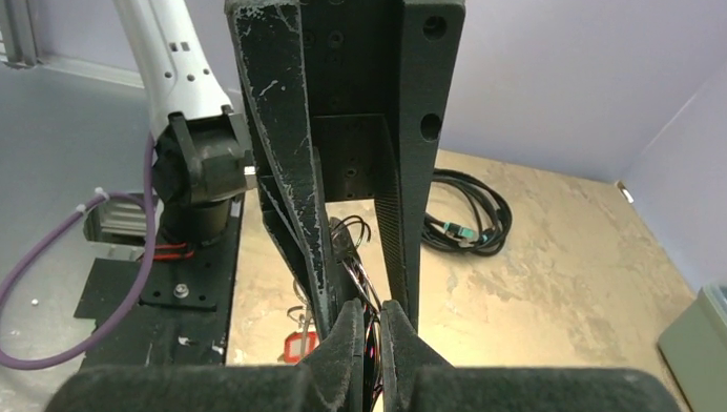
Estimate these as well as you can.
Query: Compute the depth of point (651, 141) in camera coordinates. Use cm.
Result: It's roughly 86 cm from the lens.
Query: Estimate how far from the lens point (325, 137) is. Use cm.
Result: The camera is 19 cm from point (325, 137).
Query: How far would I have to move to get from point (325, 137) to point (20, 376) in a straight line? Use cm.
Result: Estimated: 33 cm.
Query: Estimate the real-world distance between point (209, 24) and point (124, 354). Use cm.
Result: Roughly 45 cm in a straight line.
